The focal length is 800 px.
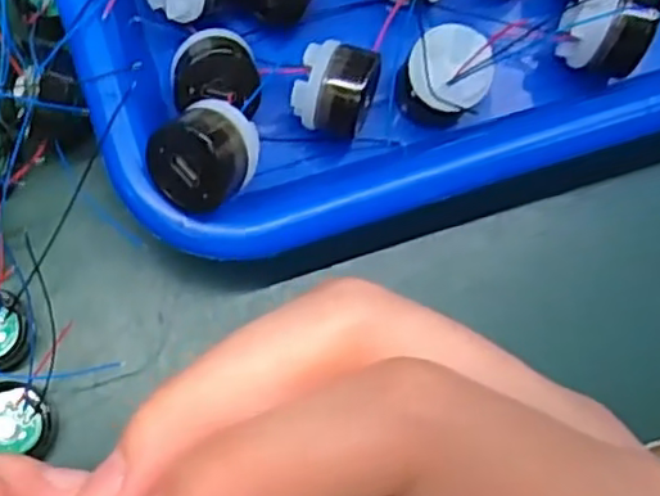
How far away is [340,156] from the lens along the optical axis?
227mm

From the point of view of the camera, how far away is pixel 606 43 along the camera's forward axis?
0.731ft

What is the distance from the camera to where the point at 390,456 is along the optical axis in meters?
0.095

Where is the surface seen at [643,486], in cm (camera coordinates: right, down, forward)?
(4.0, 3.1, 10.7)

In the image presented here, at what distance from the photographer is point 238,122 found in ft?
0.593

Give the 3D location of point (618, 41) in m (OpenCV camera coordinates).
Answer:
(0.070, -0.049, 0.222)

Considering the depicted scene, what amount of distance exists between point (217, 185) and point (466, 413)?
0.315 feet

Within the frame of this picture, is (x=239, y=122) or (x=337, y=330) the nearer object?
(x=337, y=330)

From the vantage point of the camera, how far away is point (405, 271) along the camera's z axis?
0.223 metres

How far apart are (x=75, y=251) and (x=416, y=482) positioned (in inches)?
5.61

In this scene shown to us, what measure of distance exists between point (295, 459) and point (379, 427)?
0.011m

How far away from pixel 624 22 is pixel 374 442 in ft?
0.524

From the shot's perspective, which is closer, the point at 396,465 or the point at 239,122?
the point at 396,465

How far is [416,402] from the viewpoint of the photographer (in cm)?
9.7

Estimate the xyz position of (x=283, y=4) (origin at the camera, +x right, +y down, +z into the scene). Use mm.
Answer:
(-13, -60, 216)

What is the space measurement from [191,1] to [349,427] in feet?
0.475

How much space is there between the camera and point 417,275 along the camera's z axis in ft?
0.731

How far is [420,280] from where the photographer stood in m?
0.222

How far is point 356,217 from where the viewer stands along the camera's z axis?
0.197 metres
